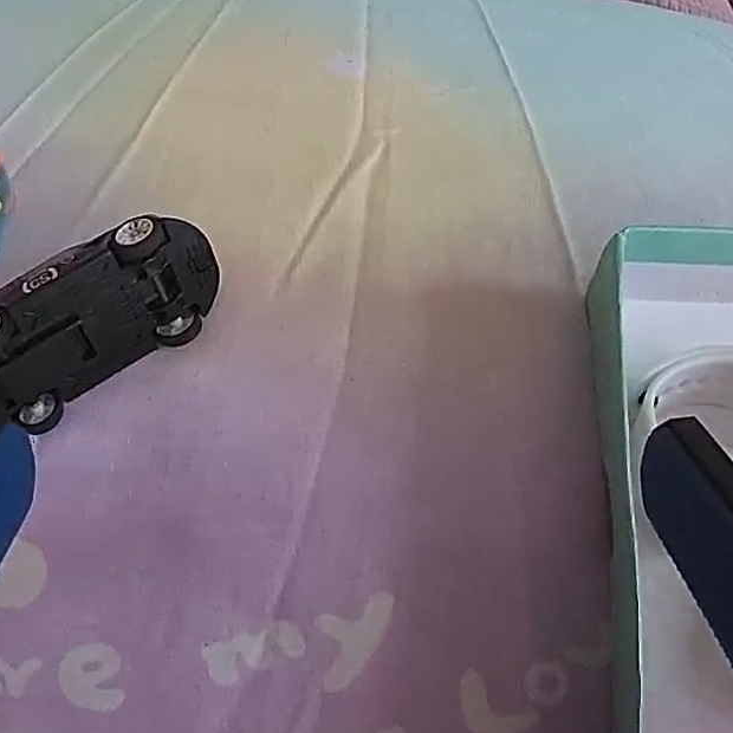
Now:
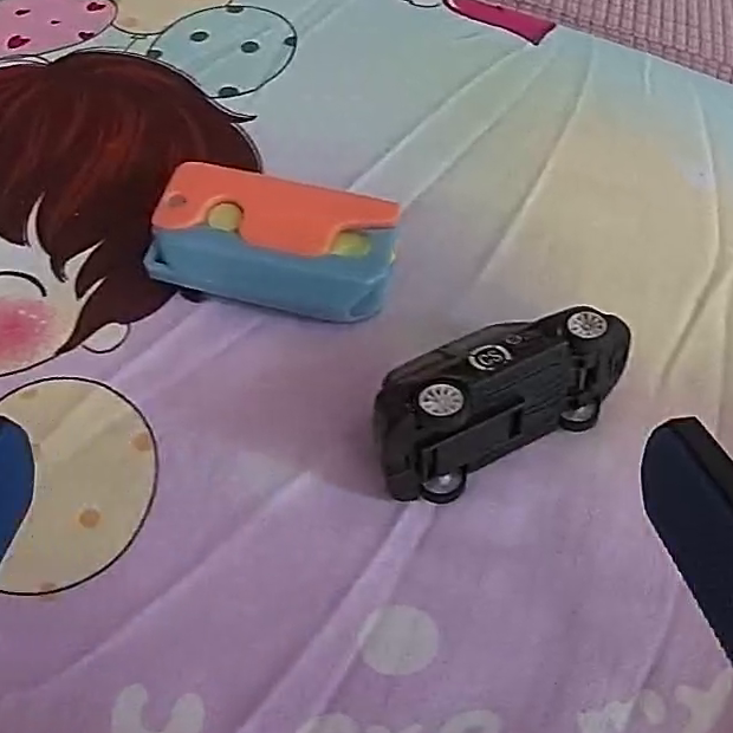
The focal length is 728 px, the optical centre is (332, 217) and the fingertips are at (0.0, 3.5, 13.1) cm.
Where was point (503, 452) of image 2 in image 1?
[98, 376]
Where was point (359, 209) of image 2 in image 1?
out of view
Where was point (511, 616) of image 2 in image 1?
[114, 543]
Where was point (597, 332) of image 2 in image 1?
[142, 237]
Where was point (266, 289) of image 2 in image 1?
out of view
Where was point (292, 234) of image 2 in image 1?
out of view
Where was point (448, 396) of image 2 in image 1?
out of view
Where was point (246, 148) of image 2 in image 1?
out of view
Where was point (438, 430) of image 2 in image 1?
out of view
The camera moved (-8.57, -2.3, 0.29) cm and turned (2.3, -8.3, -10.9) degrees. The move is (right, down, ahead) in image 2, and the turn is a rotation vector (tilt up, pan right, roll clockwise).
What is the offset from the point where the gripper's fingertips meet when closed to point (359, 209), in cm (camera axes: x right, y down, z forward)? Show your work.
Same point in image 1: out of view, so can't triangulate
Depth by eye ≈ 21.0 cm
Right of the camera = (x - centre x) × depth / focal length = (359 - 332) × 21.0 / 728 = 0.8 cm
Down from the camera = (y - centre y) × depth / focal length = (209 - 217) × 21.0 / 728 = -0.2 cm
Offset = (right, down, depth) - fingertips = (0.8, -0.2, 21.0) - (0.0, 3.5, 13.1) = (0.8, -3.7, 7.9) cm
Between the fingers? no
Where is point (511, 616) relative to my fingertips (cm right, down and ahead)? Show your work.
Same point in image 1: (114, 543)
Lens distortion: too large to triangulate
Depth by eye ≈ 15.3 cm
Right of the camera ≈ 4.3 cm
Down from the camera ≈ 9.6 cm
Offset = (right, down, depth) - fingertips = (4.3, 9.6, 15.3) - (0.0, 3.5, 13.1) = (4.3, 6.1, 2.2) cm
Between the fingers? no
